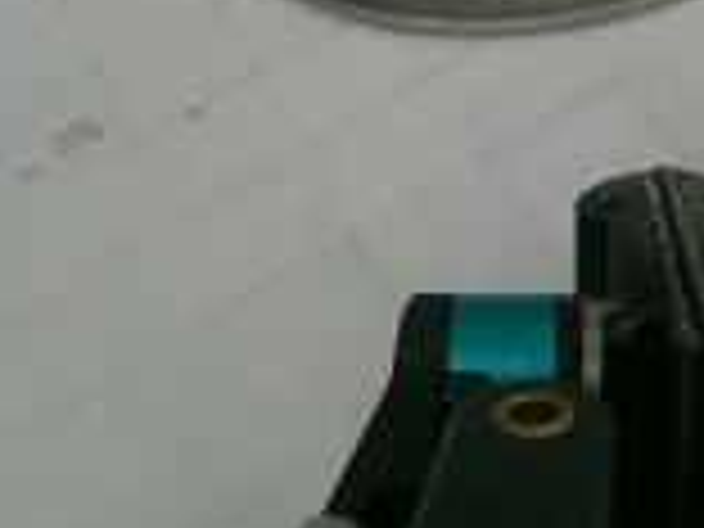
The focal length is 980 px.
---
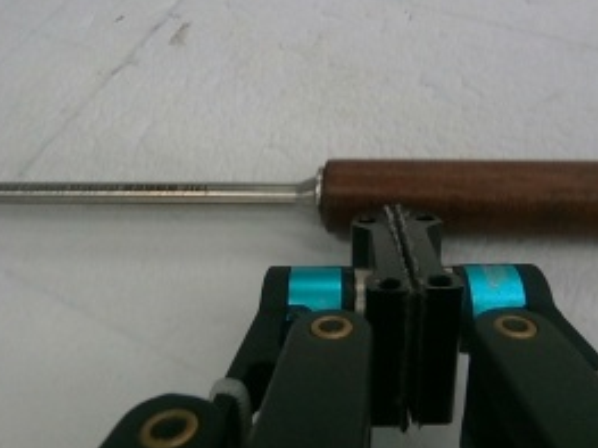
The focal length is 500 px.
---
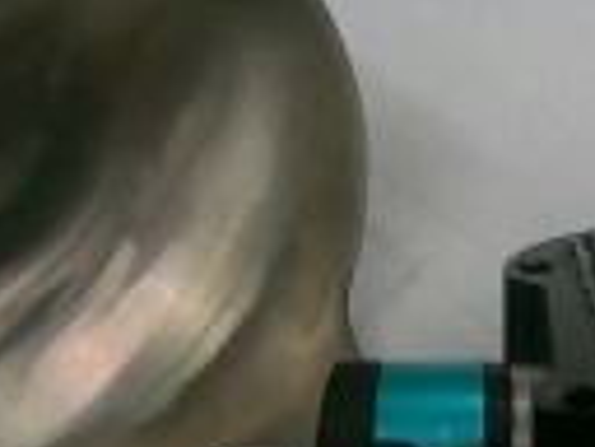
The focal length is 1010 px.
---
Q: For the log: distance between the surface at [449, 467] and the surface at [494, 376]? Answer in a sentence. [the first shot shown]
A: It comes to 0.018 m.
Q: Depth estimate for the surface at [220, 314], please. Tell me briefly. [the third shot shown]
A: Approximately 0.108 m.
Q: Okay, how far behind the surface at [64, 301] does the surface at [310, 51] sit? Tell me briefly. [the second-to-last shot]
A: Close to 0.032 m.
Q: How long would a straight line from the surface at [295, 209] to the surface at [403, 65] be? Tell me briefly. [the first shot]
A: Approximately 0.030 m.
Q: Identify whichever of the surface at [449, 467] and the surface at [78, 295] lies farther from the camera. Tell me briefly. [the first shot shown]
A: The surface at [78, 295], I'd say.
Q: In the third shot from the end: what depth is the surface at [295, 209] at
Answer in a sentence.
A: It's roughly 0.155 m from the lens.
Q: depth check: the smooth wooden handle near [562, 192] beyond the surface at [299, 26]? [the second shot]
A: no
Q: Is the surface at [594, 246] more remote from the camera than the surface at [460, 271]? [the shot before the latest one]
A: yes
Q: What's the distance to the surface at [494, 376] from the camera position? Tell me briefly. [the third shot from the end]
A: 0.078 m from the camera.
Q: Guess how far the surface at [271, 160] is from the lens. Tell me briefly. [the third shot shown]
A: Close to 0.112 m.
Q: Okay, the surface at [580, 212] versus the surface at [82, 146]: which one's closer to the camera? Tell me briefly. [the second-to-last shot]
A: The surface at [580, 212].
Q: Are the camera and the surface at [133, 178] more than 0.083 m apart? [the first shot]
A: yes
